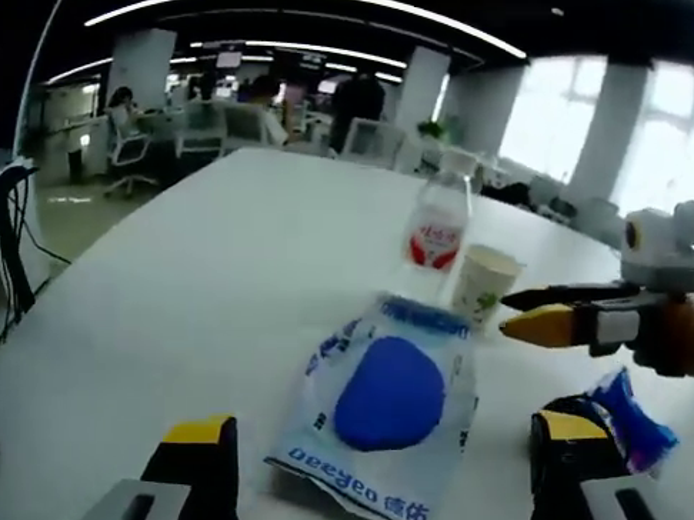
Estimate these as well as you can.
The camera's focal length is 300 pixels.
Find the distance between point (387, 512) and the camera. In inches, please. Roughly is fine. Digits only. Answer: 5
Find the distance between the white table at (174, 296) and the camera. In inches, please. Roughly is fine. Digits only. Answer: 11
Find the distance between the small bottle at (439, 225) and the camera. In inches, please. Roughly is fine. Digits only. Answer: 10
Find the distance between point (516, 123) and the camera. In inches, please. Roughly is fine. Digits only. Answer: 142
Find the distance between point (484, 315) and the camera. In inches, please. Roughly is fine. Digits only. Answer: 12
